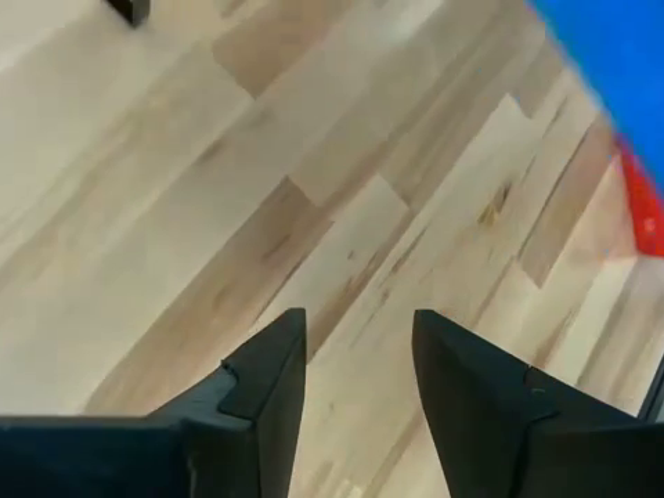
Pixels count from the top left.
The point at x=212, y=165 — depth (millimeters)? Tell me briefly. The camera is separated from the point at x=212, y=165 by 258 mm.
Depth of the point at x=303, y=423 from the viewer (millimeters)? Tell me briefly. The estimated depth of the point at x=303, y=423 from the camera is 278 mm.
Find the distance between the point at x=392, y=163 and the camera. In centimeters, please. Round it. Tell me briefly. In this image, the depth of the point at x=392, y=163 is roughly 32 cm.
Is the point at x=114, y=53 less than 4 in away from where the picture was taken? No
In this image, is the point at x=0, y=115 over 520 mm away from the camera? No
